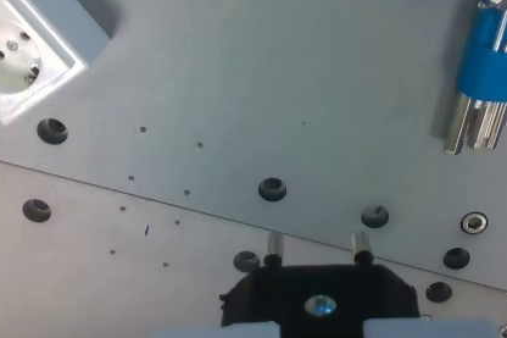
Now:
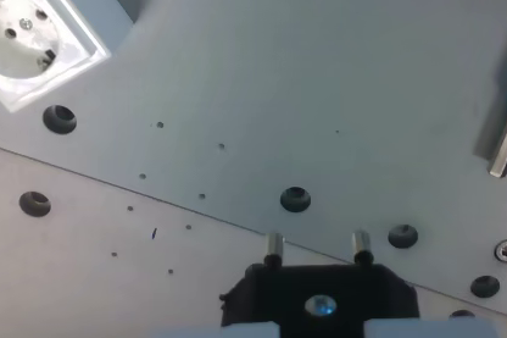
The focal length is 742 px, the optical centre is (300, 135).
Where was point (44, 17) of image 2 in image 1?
[27, 38]
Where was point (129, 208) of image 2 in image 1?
[122, 208]
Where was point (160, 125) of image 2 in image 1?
[142, 129]
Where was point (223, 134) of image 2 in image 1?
[200, 134]
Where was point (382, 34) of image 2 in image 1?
[334, 32]
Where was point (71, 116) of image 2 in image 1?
[63, 128]
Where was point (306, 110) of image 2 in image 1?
[273, 106]
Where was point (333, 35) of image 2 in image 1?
[290, 36]
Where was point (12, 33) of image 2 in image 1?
[1, 54]
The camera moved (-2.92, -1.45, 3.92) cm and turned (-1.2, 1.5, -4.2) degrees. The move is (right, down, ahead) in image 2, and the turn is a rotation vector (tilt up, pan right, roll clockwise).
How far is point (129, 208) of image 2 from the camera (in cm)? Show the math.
In image 1: (122, 208)
Lens distortion: small
With the camera's turn undone = (122, 208) rotated by (1.2, -1.5, 4.2) degrees = (97, 179)
Disparity in x = 97 - 129 = -32 px
Pixels from centre = 97 - 300 = -203 px
Depth = (focal length × move right - pixels from centre × move ahead) / disparity = (742 × (-2.92) - (-203) × 3.92) / (-32) = (-2166.64 - (-795.76)) / (-32) = -1370.88 / (-32) = 42.8 cm
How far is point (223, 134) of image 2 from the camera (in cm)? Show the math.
In image 1: (200, 134)
Lens distortion: small
With the camera's turn undone = (200, 134) rotated by (1.2, -1.5, 4.2) degrees = (181, 110)
Disparity in x = 181 - 223 = -42 px
Pixels from centre = 181 - 300 = -119 px
Depth = (focal length × move right - pixels from centre × move ahead) / disparity = (742 × (-2.92) - (-119) × 3.92) / (-42) = (-2166.64 - (-466.48)) / (-42) = -1700.16 / (-42) = 40.5 cm
